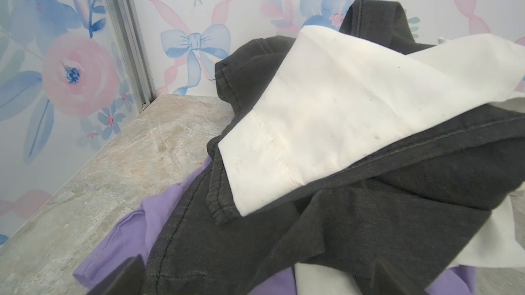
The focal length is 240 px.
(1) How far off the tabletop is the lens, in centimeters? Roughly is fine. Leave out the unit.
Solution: 21
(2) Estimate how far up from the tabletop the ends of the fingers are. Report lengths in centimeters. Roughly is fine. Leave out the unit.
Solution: 11
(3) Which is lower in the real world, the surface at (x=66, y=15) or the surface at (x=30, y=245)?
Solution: surface at (x=30, y=245)
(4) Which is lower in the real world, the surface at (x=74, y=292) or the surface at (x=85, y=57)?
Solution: surface at (x=74, y=292)
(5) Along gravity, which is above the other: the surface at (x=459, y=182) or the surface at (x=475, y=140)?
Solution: surface at (x=475, y=140)
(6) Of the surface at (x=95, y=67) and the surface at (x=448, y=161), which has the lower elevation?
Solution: surface at (x=95, y=67)
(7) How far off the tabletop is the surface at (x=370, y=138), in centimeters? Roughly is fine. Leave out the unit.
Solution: 11
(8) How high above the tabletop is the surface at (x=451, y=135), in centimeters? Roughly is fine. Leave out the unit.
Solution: 12
